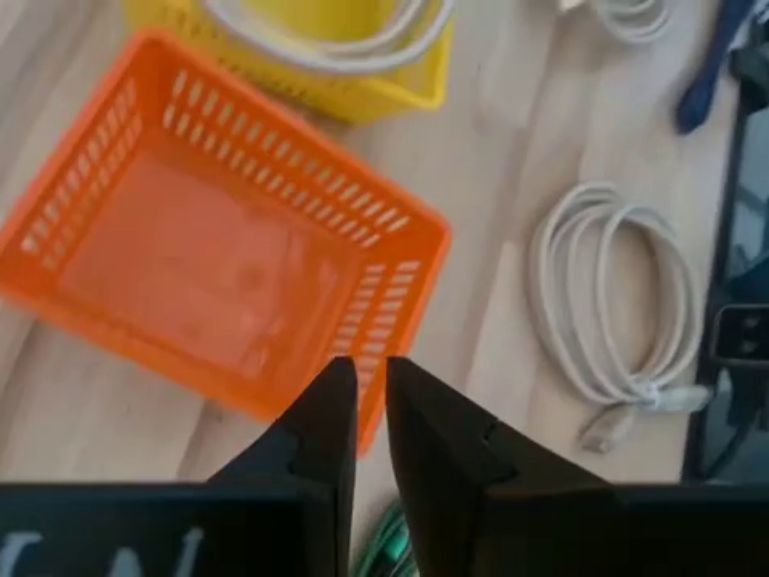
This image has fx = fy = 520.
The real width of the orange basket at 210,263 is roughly 150 millimeters.
